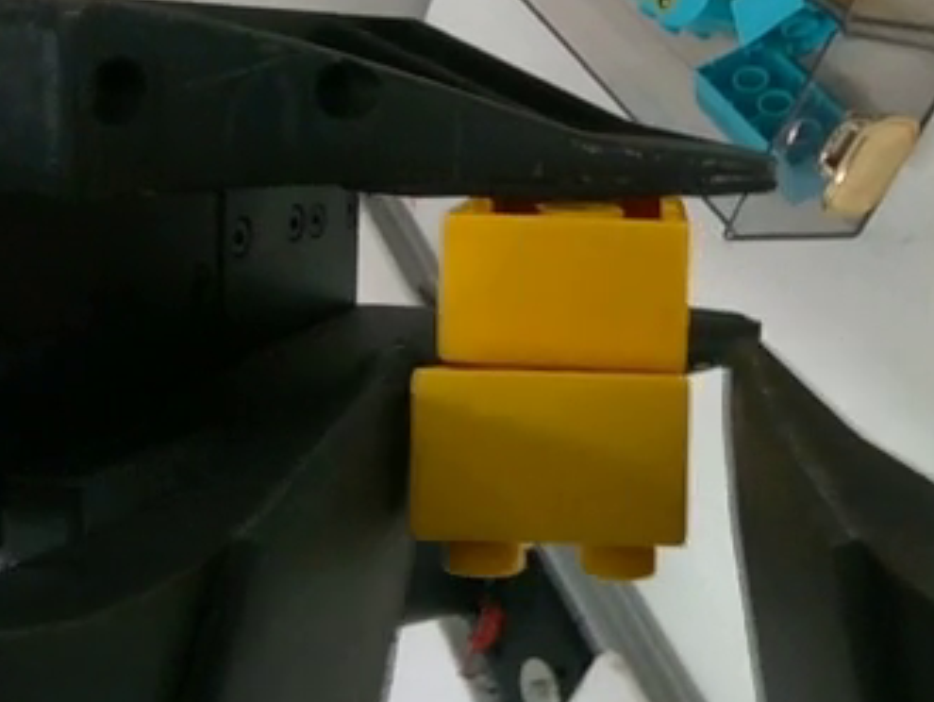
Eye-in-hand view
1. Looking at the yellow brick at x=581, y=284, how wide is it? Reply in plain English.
2 cm
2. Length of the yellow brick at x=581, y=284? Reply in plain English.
3 cm or so.
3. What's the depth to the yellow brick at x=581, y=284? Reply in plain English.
Around 14 cm.
